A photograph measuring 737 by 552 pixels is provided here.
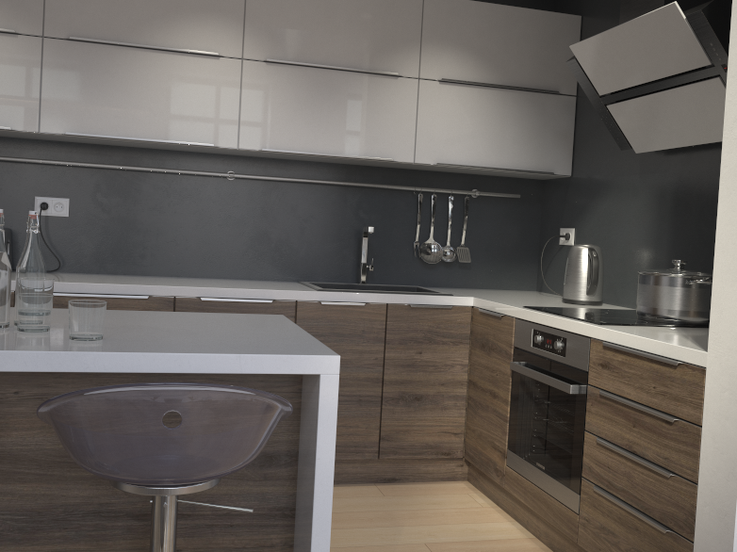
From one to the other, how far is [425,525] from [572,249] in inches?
53.3

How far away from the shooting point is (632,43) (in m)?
3.00

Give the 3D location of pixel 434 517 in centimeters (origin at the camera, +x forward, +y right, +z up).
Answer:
(332, 26, -96)

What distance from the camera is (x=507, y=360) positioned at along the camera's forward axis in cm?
336

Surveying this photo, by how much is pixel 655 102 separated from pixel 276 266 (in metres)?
1.93

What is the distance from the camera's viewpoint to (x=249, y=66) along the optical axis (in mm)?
3716

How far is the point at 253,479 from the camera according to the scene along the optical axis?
1.93 meters

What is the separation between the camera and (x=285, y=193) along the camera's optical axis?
411 centimetres

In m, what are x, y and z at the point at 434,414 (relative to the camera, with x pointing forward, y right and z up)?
(3.74, 0.29, -0.62)

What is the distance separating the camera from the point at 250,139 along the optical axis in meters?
3.74

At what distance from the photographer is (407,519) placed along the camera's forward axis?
129 inches

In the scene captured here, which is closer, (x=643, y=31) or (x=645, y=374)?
(x=645, y=374)

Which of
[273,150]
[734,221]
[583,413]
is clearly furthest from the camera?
[273,150]

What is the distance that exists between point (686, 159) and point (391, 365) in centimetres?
149

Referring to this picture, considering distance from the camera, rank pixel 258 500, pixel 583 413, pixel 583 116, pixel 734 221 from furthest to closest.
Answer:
pixel 583 116 > pixel 583 413 > pixel 734 221 > pixel 258 500

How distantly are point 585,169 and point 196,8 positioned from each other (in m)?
1.95

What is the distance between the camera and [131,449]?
57.3 inches

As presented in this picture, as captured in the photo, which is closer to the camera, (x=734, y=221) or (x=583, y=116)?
(x=734, y=221)

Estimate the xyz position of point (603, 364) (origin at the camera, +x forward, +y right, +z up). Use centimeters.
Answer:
(265, 75, -28)

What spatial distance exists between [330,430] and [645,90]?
6.69 ft

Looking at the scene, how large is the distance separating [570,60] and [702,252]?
95cm

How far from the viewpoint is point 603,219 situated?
383cm

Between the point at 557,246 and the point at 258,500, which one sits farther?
the point at 557,246
